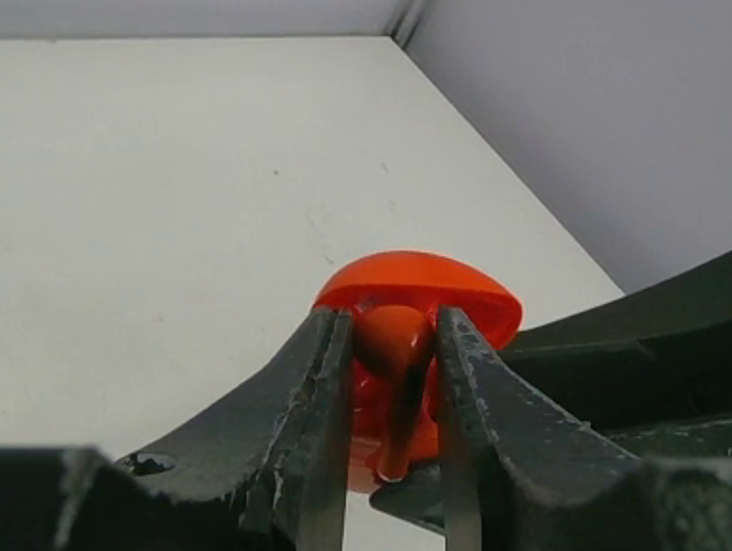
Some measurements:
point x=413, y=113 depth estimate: 80 cm
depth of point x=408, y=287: 15 cm
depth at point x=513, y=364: 18 cm
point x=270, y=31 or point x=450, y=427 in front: point x=450, y=427
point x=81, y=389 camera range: 44 cm
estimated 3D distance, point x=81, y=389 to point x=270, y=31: 50 cm
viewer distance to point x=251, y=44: 76 cm
